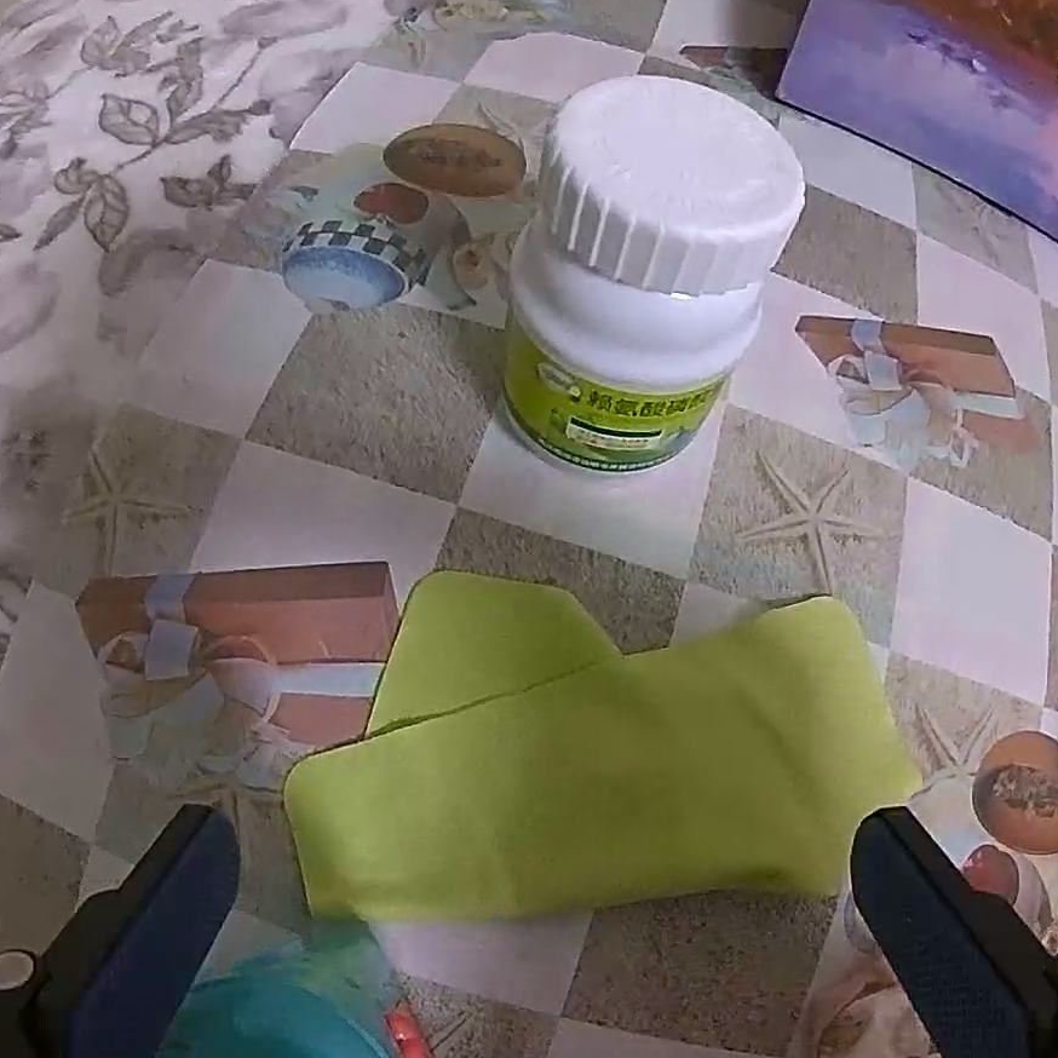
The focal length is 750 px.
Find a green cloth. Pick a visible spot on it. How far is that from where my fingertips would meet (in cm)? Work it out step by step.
Where the fingertips would meet: at (538, 794), depth ≈ 13.1 cm
Green cloth: at (728, 762), depth ≈ 18.5 cm
Forward = object depth - fingertip depth = 18.5 - 13.1 = 5.4 cm
Right of the fingertips ≈ 4.9 cm
Down from the fingertips ≈ 0.7 cm
Total distance = √(forward² + right² + down²) = √(5.4² + 4.9² + 0.7²) = 7.3 cm
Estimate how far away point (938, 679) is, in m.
0.205
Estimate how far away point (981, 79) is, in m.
0.224
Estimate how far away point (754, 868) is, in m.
0.173
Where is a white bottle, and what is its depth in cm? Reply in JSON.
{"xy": [667, 193], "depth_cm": 11.5}
